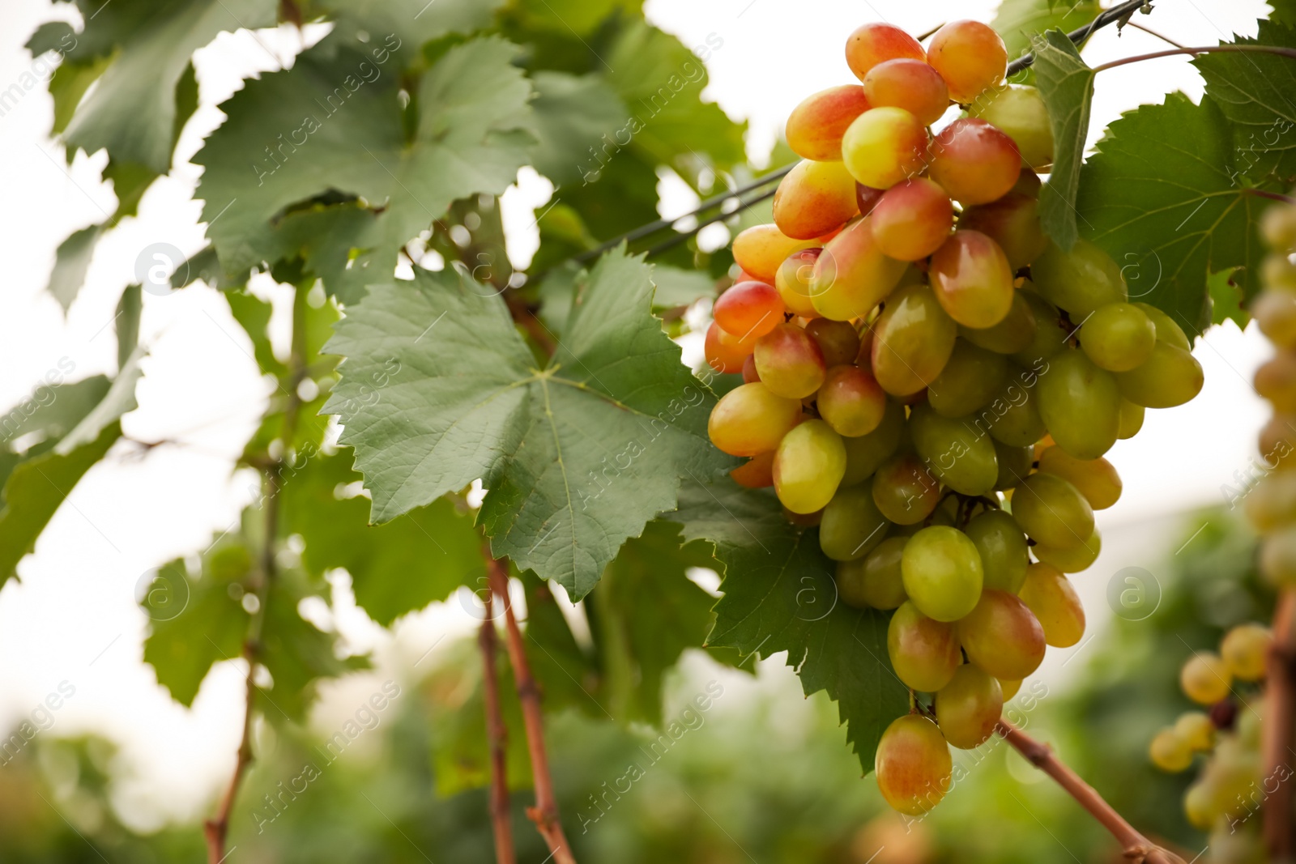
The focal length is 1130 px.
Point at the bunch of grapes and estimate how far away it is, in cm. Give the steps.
Pixel: (939, 377)
Opposite edges: (893, 27), (939, 798)
Apparent span = √((939 - 893)² + (798 - 27)²) = 772 px
True span ≈ 19.6 cm
Depth = focal length · true span / apparent span = 1130 · 19.6 / 772 = 28.7 cm
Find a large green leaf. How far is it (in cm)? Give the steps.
Pixel: (524, 414)
Opposite edges: (330, 349), (726, 466)
Apparent span = √((726 - 330)² + (466 - 349)²) = 413 px
True span ≈ 12.1 cm
Depth = focal length · true span / apparent span = 1130 · 12.1 / 413 = 33.1 cm
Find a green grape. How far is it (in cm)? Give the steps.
Pixel: (1079, 406)
Opposite edges: (1055, 356), (1105, 453)
Apparent span = √((1105 - 1055)² + (453 - 356)²) = 109 px
True span ≈ 2.6 cm
Depth = focal length · true span / apparent span = 1130 · 2.6 / 109 = 27.0 cm
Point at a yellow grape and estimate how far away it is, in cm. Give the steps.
Pixel: (911, 341)
Opposite edges: (898, 395), (924, 285)
Apparent span = √((924 - 898)² + (395 - 285)²) = 113 px
True span ≈ 2.8 cm
Depth = focal length · true span / apparent span = 1130 · 2.8 / 113 = 28.0 cm
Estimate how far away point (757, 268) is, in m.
0.317
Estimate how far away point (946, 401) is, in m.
0.282
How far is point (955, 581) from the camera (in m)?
0.270
